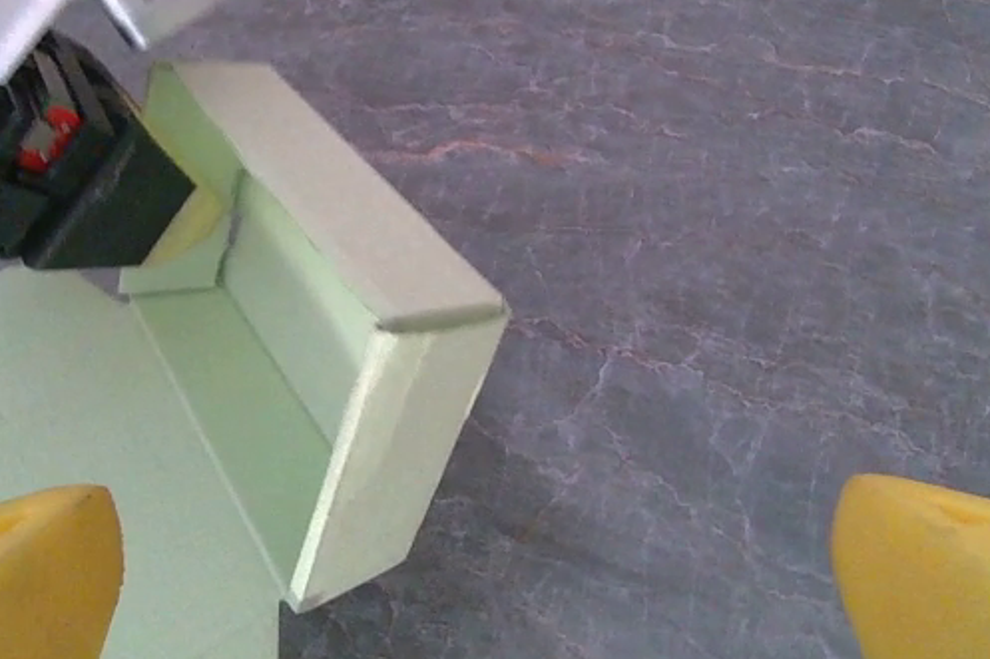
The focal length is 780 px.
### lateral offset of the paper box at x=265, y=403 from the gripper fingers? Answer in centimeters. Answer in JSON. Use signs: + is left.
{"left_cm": 7.5}

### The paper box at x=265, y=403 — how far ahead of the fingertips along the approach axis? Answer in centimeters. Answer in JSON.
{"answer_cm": 15.8}

